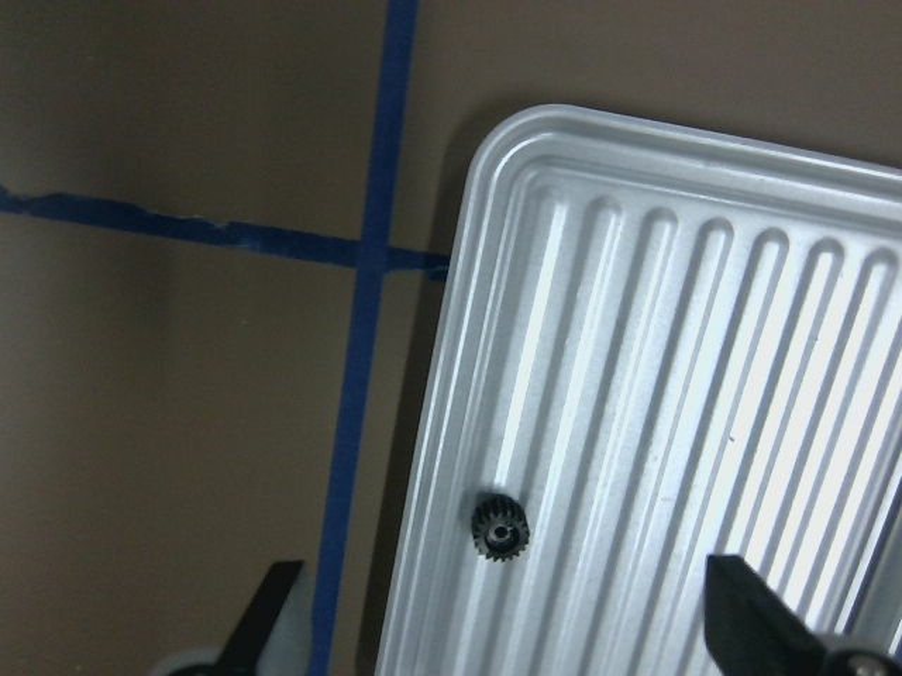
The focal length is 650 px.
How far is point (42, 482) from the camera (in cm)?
25.3
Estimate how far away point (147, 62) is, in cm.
21.7
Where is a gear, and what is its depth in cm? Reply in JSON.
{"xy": [499, 520], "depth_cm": 24.0}
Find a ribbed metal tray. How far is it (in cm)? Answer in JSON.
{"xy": [665, 359], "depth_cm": 23.9}
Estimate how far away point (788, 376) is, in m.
0.240
